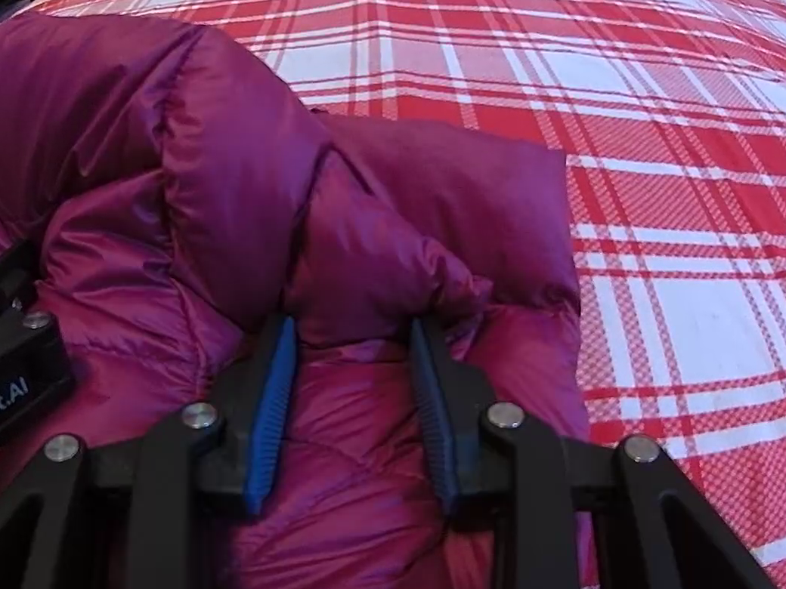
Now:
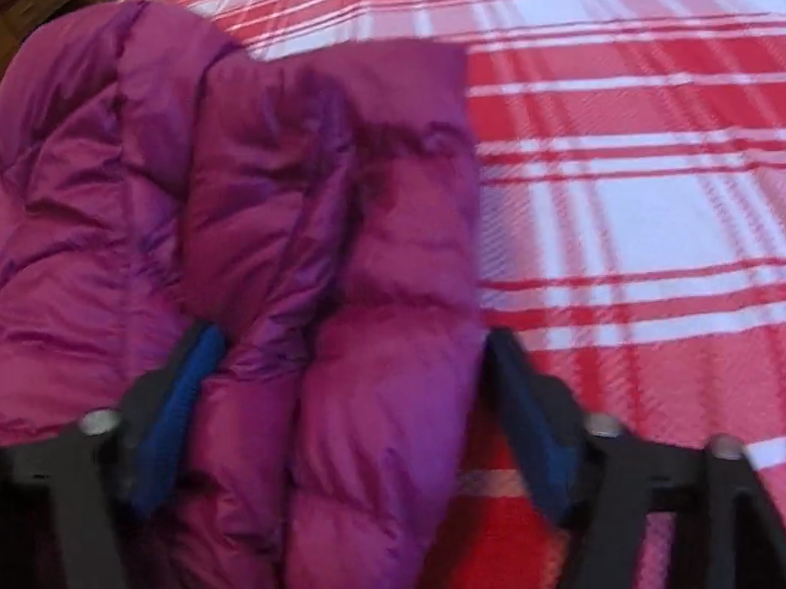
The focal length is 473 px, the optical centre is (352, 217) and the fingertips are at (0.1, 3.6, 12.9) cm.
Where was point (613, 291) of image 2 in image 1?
[677, 403]
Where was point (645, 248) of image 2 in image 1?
[700, 358]
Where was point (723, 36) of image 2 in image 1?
[749, 131]
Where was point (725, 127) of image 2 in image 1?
[756, 232]
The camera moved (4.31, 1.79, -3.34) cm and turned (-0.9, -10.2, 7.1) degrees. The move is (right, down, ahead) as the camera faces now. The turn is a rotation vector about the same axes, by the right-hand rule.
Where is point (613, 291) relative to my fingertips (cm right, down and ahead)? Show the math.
Same point in image 1: (677, 403)
Lens distortion: too large to triangulate
Depth ≈ 12.3 cm
Right of the camera ≈ 7.7 cm
Down from the camera ≈ 2.2 cm
Offset = (right, down, depth) - fingertips = (7.7, 2.2, 12.3) - (0.1, 3.6, 12.9) = (7.6, -1.4, -0.6) cm
Between the fingers? no
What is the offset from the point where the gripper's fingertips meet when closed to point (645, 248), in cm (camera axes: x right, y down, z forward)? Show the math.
Same point in image 1: (700, 358)
Lens distortion: too large to triangulate
Depth ≈ 12.8 cm
Right of the camera ≈ 9.2 cm
Down from the camera ≈ 1.0 cm
Offset = (right, down, depth) - fingertips = (9.2, 1.0, 12.8) - (0.1, 3.6, 12.9) = (9.1, -2.6, -0.1) cm
Between the fingers? no
